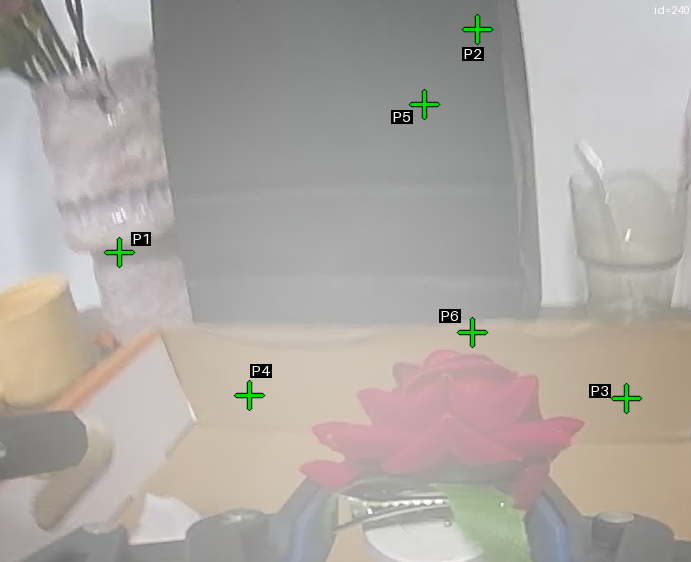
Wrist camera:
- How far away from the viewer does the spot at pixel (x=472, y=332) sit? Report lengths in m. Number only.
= 0.327
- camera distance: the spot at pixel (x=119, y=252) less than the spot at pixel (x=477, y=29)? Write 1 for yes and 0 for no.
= 0
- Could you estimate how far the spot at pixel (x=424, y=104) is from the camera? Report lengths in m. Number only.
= 0.381
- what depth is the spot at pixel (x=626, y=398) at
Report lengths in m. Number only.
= 0.312
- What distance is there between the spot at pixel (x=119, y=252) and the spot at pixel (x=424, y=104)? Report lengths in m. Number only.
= 0.292
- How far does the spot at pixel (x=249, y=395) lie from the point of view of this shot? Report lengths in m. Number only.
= 0.391
